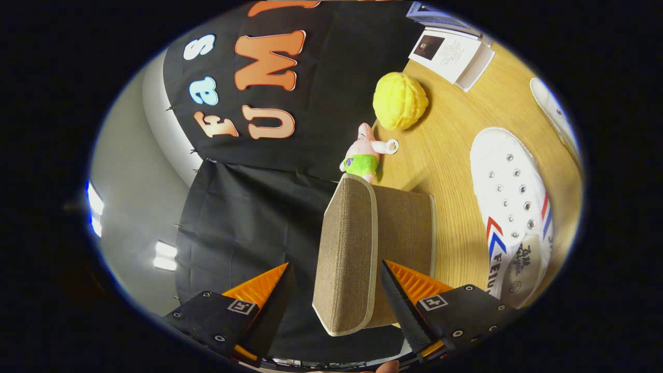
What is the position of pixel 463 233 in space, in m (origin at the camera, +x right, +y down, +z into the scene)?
(0.192, 0.076, 0.184)

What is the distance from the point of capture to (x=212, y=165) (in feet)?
3.976

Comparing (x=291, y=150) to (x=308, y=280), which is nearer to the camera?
(x=308, y=280)

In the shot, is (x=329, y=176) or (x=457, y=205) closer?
(x=457, y=205)

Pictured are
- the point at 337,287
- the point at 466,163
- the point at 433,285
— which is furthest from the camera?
the point at 466,163

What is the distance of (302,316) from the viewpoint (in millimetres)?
725

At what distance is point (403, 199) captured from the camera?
254 mm

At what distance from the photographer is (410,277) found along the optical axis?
0.330ft

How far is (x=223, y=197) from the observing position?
42.67 inches

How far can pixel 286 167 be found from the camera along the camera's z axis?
4.025 ft

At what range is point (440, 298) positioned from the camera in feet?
0.192

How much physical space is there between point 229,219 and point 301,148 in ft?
2.432

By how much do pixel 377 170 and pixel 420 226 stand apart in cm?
36.9

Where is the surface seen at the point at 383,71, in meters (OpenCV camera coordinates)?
(0.195, -0.515, 0.492)

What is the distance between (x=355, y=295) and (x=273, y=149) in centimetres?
105.7

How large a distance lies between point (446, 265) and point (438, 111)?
13.23 inches

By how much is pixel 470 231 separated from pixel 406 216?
0.108 m

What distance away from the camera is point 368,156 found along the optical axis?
1.657ft

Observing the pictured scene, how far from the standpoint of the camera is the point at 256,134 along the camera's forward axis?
923 millimetres

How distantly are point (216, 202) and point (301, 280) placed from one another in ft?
2.887

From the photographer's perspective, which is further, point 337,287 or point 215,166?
point 215,166

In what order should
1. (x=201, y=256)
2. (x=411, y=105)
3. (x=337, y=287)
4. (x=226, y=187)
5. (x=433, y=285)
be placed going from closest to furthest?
(x=433, y=285) → (x=337, y=287) → (x=411, y=105) → (x=201, y=256) → (x=226, y=187)

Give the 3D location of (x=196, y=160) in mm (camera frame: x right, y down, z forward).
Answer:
(-1383, -324, 1322)
